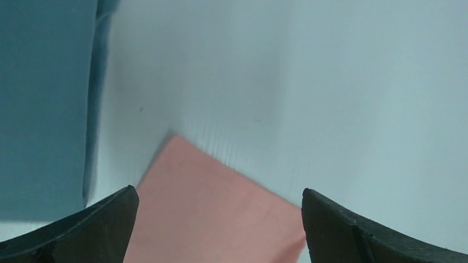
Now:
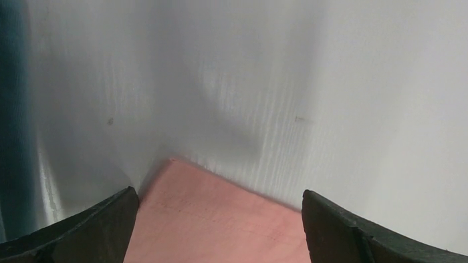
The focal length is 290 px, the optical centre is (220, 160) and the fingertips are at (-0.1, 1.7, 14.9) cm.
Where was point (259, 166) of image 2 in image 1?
[242, 150]
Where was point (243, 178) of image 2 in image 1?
[230, 157]
